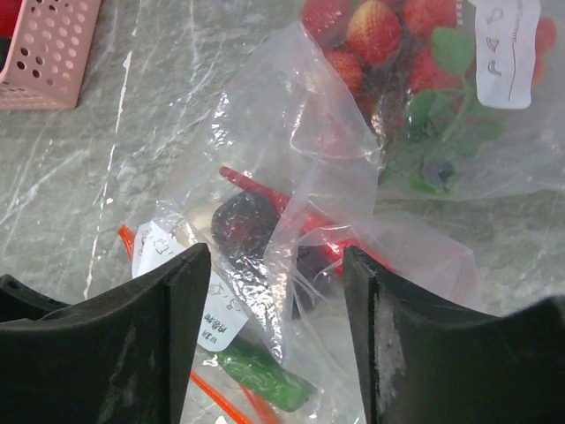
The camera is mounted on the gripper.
Estimate the real-world distance between the spot at pixel (217, 356) and the spot at pixel (109, 339). (Unit: cm)
21.3 cm.
Looking at this photo, what's the depth of the spot at pixel (301, 411) in cm?
26.7 cm.
how far between the spot at pixel (270, 34) and the spot at pixel (44, 104)
(Unit: cm)
28.1 cm.
How far is the spot at pixel (345, 40) located from the spot at pixel (267, 30) in cm?
14.1 cm.
